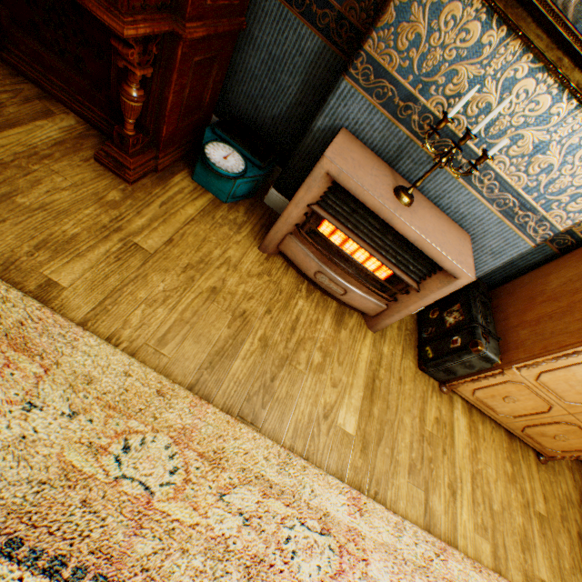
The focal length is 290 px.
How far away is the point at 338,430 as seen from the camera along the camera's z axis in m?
1.85

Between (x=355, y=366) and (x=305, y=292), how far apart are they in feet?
2.22

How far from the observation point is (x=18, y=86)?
1901 millimetres

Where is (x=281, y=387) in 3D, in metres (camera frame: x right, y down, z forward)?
(-0.06, 0.60, 1.80)

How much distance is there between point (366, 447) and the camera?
1.89 m

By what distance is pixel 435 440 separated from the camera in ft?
7.28

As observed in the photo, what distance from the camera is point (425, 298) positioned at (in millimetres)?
2037

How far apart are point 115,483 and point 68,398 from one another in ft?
1.31

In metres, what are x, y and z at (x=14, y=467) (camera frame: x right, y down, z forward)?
(-1.04, 0.66, 1.09)

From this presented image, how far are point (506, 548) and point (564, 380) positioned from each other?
126 cm

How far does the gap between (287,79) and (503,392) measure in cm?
295

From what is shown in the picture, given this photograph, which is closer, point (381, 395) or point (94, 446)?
point (94, 446)

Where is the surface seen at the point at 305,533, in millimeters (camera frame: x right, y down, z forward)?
(70, 1198, 1438)

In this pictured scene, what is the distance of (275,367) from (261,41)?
228 centimetres

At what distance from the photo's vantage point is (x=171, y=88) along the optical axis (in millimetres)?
1723

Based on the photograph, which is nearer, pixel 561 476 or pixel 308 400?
pixel 308 400

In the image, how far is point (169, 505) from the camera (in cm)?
124

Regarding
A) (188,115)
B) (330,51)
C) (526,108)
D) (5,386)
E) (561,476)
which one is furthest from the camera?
(561,476)

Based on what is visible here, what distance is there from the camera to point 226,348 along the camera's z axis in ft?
5.72

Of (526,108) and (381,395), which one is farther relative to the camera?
(381,395)

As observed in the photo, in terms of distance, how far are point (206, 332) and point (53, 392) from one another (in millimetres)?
734

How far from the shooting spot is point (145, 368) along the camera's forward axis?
4.74 feet

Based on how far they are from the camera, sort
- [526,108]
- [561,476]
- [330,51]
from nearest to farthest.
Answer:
[526,108]
[330,51]
[561,476]
